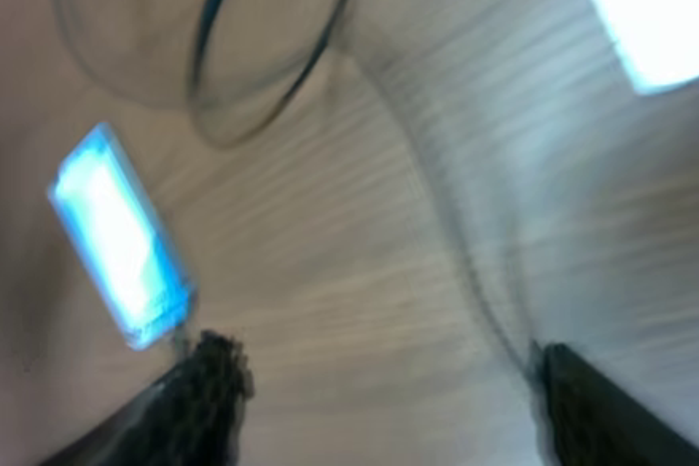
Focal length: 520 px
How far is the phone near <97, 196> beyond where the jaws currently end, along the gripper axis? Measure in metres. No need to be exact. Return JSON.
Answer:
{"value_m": 0.30}
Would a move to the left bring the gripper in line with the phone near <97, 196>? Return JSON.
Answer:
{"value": true}
